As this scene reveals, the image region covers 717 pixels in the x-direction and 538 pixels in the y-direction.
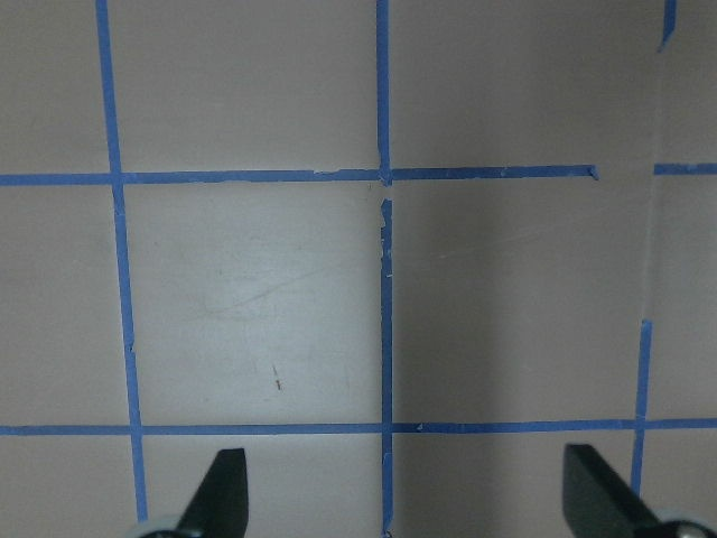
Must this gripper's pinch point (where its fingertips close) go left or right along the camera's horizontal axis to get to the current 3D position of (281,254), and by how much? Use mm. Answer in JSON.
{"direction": "left", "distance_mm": 84}

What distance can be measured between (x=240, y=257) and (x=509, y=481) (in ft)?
1.093

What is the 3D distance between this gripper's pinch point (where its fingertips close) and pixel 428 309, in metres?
0.320

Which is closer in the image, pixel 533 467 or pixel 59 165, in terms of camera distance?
pixel 59 165

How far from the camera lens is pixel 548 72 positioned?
0.443m

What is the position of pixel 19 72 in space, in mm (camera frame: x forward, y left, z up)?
(446, 295, 172)

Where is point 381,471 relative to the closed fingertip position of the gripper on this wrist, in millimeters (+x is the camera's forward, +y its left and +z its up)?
(340, -7, -135)

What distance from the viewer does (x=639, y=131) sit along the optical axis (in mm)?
450

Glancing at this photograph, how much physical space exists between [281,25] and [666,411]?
19.47 inches

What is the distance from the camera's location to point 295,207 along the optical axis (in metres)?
0.463

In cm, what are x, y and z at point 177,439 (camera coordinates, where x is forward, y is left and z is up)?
(49.7, 17.6, -16.2)

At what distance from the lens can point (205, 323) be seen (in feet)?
1.573

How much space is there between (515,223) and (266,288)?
23.2cm

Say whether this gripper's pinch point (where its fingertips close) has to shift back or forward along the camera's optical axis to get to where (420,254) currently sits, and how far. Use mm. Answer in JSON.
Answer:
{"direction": "forward", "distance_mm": 308}

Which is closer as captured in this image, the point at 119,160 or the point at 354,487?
the point at 119,160

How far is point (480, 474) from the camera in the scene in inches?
19.70

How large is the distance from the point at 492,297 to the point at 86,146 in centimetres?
38.5

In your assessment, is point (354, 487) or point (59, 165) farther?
point (354, 487)

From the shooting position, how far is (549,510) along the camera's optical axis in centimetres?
50.6

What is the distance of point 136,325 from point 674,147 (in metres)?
0.508

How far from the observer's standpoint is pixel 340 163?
45.6 centimetres

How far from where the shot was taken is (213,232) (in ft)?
1.531

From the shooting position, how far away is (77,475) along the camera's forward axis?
50.4 centimetres

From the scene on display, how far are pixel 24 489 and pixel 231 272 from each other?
0.991ft

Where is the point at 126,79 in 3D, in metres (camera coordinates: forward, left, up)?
(0.447, 0.203, 0.165)
